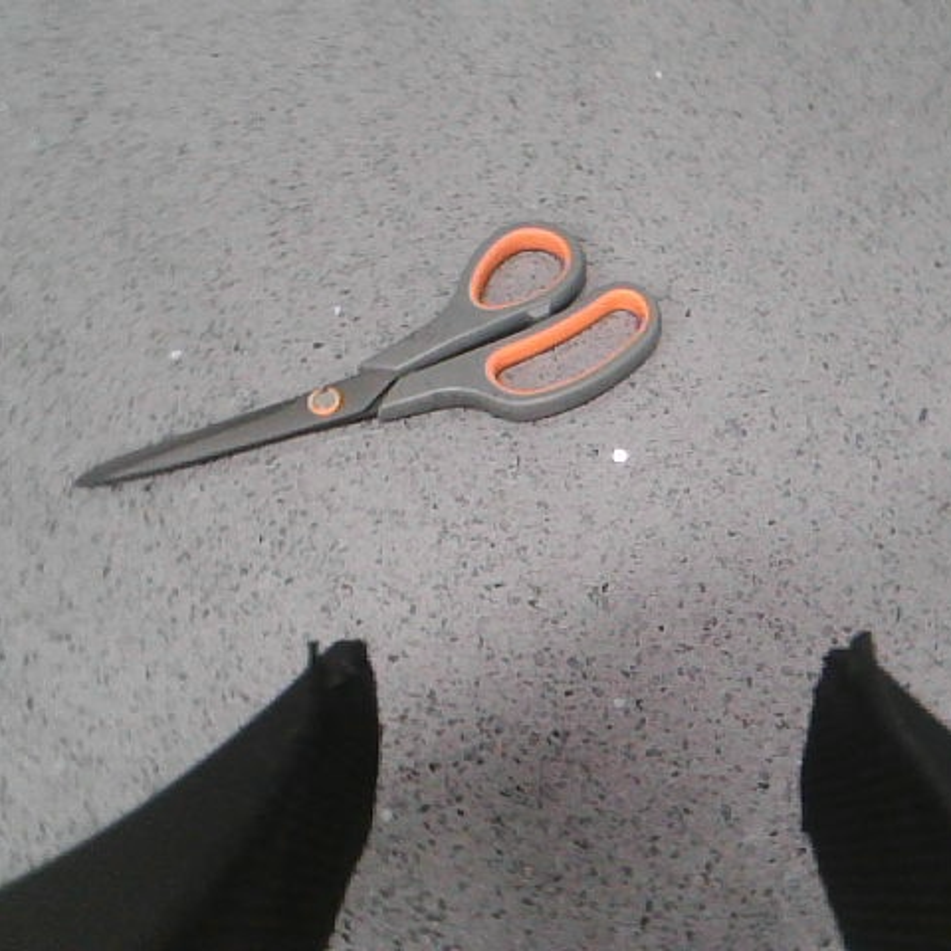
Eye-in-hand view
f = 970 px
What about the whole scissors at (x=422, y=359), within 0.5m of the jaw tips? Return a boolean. true
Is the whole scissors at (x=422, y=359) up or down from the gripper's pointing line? down
